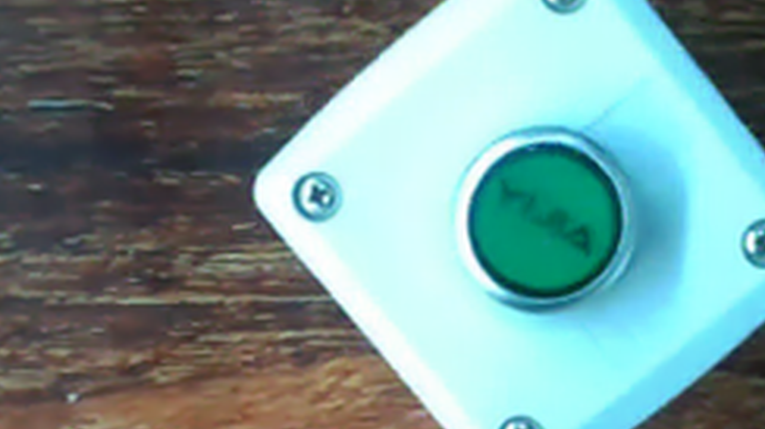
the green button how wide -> 25 mm
